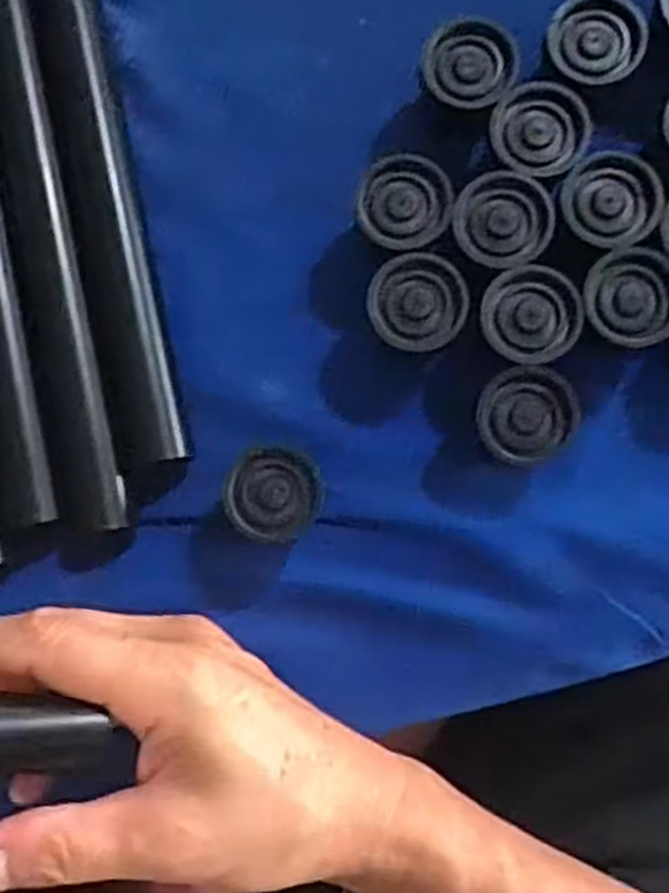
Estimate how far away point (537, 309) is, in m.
0.320
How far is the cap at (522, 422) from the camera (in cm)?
33.1
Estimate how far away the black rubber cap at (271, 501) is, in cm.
33.5
